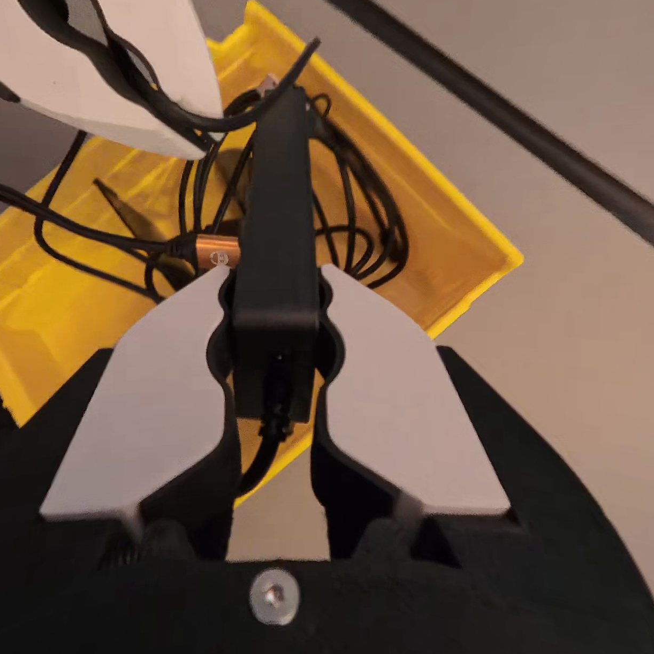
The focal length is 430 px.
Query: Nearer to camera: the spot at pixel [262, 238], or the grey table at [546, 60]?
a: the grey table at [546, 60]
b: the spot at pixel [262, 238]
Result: b
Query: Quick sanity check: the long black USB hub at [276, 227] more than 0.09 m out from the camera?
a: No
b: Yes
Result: b
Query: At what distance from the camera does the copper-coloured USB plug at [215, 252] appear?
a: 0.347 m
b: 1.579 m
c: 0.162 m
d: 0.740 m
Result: c
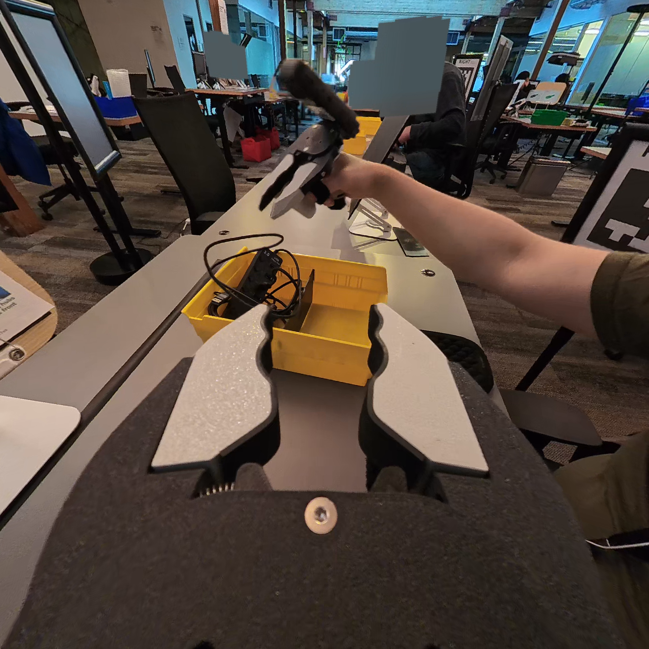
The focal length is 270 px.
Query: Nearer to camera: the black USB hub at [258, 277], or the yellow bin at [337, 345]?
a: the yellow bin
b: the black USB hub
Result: a
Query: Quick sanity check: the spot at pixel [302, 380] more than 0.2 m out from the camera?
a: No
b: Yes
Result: b
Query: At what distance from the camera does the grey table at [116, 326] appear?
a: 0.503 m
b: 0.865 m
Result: a
